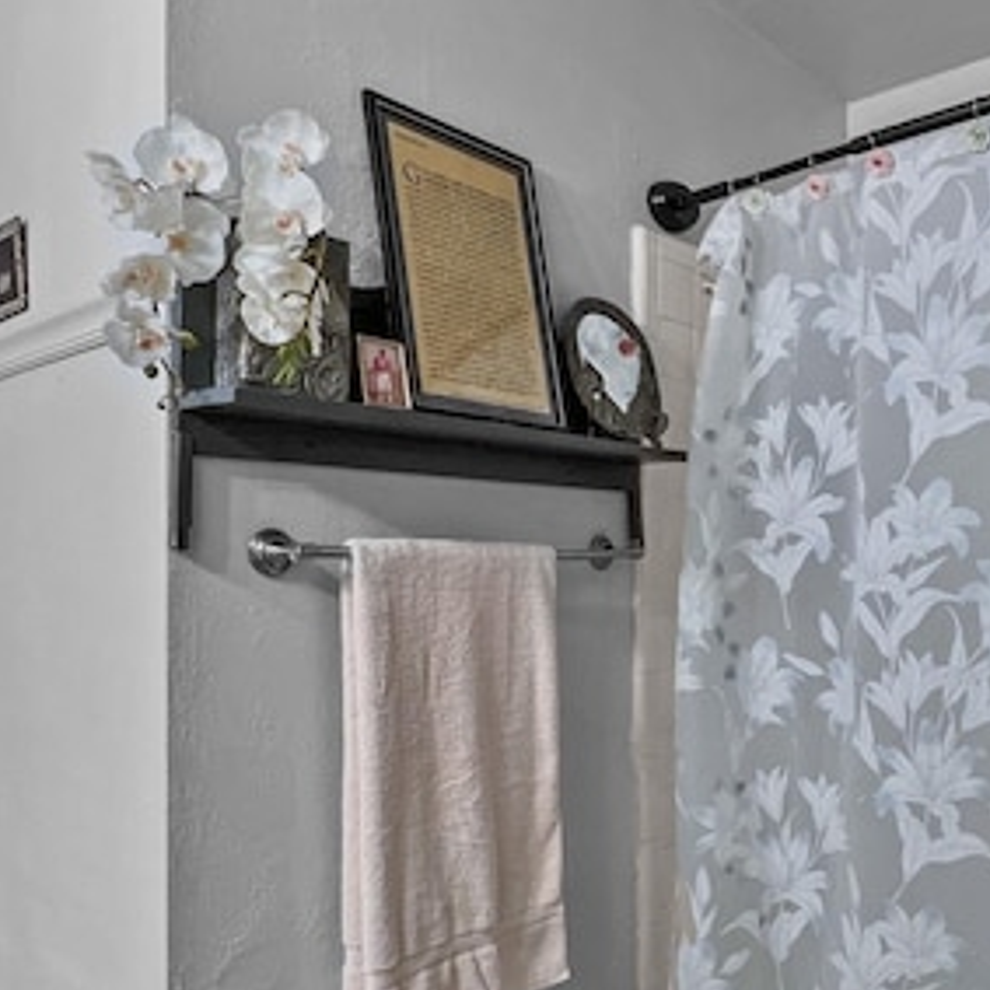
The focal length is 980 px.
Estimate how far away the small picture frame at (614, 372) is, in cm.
153.0
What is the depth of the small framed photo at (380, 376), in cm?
121.2
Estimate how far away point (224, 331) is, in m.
1.082
